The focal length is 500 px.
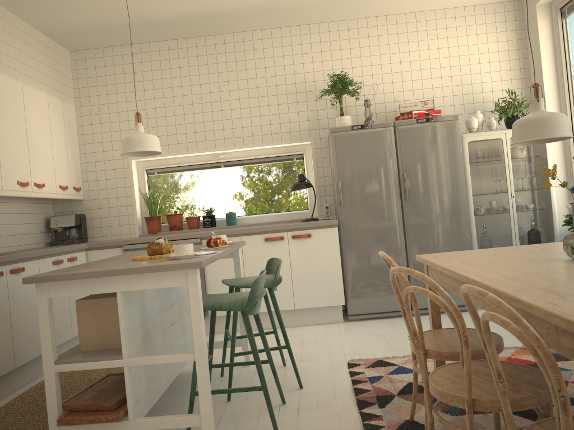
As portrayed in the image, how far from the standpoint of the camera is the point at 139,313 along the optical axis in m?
2.40

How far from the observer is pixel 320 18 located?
4858mm

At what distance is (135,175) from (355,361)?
305 cm

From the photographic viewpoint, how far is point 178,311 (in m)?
3.07

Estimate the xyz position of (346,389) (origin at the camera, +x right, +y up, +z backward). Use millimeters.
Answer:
(336, -1015, -2822)

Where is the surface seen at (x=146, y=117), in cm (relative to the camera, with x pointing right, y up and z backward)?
(-143, 95, -506)

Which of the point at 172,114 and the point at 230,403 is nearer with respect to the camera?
the point at 230,403

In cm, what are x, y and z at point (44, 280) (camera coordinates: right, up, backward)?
(-105, -30, -215)

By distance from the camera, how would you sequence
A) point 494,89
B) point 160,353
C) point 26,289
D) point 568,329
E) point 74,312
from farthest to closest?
1. point 494,89
2. point 74,312
3. point 26,289
4. point 160,353
5. point 568,329

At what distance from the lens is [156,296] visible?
2.68m

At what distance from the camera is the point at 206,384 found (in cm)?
216

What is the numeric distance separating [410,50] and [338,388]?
347cm

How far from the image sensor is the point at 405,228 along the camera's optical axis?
14.6 ft

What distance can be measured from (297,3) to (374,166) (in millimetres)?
1616

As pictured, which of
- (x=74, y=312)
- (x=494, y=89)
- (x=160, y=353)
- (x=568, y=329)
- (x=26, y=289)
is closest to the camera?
(x=568, y=329)

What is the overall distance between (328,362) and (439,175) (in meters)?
2.02

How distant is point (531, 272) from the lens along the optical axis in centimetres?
165

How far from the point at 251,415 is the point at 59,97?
3.68 metres

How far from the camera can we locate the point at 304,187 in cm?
470

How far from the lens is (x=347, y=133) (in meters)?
4.45

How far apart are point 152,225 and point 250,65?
6.22 feet

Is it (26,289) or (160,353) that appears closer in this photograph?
(160,353)

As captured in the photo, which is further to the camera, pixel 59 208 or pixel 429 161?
pixel 59 208
